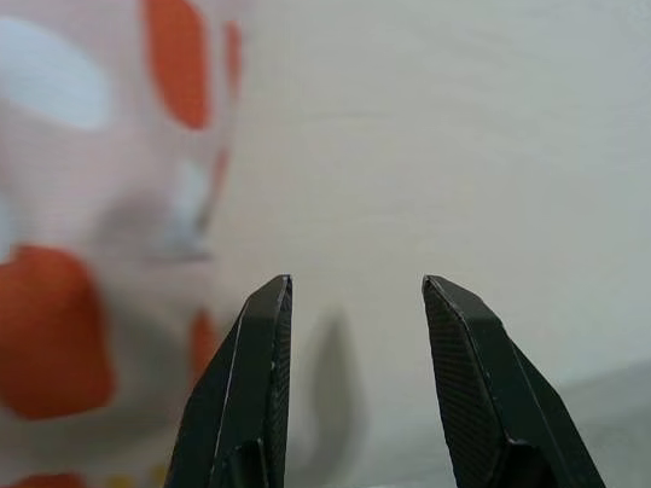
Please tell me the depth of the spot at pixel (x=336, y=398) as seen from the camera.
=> 167 mm, roughly.
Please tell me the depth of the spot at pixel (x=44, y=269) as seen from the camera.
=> 97 mm, roughly.
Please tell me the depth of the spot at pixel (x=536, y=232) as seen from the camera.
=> 206 mm, roughly.
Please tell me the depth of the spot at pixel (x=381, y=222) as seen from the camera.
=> 194 mm, roughly.
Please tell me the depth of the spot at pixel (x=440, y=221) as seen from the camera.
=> 199 mm, roughly.
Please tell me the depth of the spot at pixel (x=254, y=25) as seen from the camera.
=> 220 mm, roughly.
